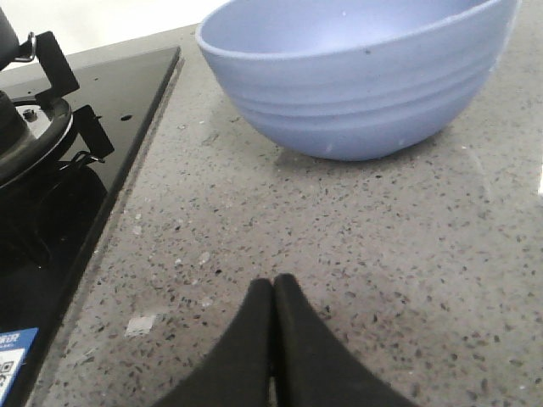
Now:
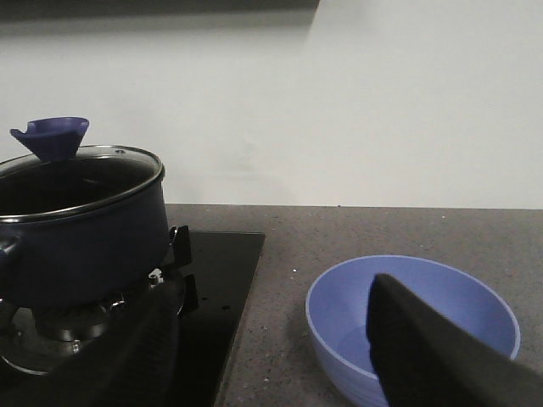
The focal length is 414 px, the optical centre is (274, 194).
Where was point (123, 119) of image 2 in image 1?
out of view
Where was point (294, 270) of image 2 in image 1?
hidden
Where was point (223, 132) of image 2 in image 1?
out of view
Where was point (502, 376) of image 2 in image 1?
on the gripper
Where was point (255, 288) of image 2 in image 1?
[169, 97]
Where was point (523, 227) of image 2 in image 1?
out of view
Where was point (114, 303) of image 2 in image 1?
out of view
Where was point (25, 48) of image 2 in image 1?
out of view
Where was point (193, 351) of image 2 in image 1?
[81, 168]
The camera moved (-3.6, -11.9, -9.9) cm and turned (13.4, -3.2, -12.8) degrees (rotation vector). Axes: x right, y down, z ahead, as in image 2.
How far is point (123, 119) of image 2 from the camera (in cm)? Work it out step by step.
Same point in image 1: out of view, so can't triangulate
Estimated depth ~ 62.0 cm
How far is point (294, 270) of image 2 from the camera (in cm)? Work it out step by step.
Same point in image 1: hidden, so can't triangulate
Estimated depth ~ 49.1 cm
